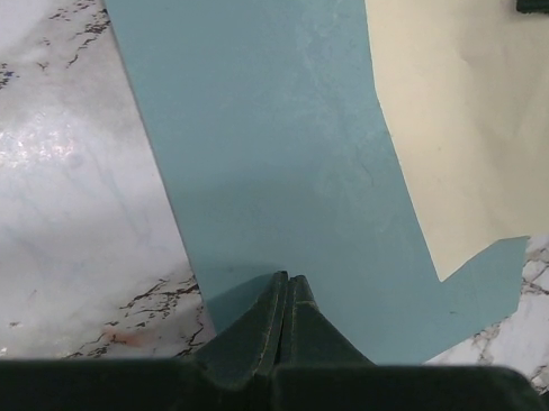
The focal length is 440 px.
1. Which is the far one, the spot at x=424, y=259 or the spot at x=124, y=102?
The spot at x=424, y=259.
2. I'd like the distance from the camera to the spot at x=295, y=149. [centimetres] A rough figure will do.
About 15 centimetres.
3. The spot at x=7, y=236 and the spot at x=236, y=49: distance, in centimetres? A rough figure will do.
About 9 centimetres.
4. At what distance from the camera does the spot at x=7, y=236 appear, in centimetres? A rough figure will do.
About 13 centimetres.
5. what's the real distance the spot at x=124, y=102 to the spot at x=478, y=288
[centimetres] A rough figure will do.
About 16 centimetres.
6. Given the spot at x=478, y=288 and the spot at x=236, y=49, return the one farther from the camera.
The spot at x=478, y=288.
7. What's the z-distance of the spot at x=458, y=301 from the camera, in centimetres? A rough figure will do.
About 18 centimetres.
